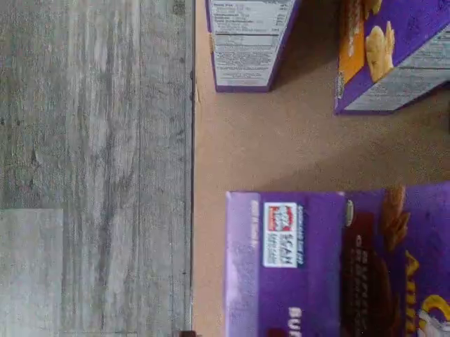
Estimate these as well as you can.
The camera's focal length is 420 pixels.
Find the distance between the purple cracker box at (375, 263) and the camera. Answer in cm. 27.0 cm
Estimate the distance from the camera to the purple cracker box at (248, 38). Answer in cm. 25.0 cm
